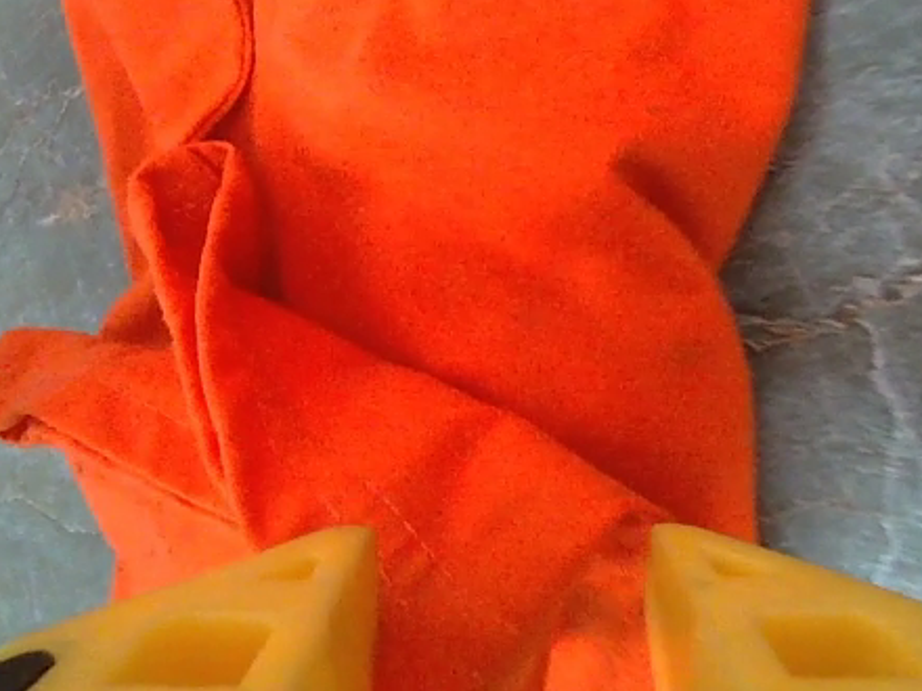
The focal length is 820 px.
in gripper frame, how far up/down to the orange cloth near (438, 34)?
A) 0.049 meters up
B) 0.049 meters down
A

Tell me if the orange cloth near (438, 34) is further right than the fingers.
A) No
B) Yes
A

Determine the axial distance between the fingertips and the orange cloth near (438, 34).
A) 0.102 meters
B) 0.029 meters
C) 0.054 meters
C

